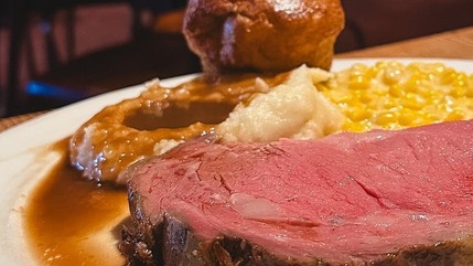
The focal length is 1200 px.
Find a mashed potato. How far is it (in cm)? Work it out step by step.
Location: (286, 112)
Edges: (217, 131), (328, 99)
Size in pixels = √((328 − 217)² + (131 − 99)²) = 116 px
True size ≈ 4.5 cm
Depth = focal length × true size ÷ size in pixels = 1200 × 4.5 ÷ 116 = 46.6 cm
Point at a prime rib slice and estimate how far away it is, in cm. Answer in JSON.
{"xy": [359, 222], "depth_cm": 36.5}
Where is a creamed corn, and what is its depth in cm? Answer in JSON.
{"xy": [432, 98], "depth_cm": 49.7}
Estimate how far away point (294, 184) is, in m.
0.39
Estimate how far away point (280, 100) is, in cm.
47.4
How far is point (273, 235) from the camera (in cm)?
35.8
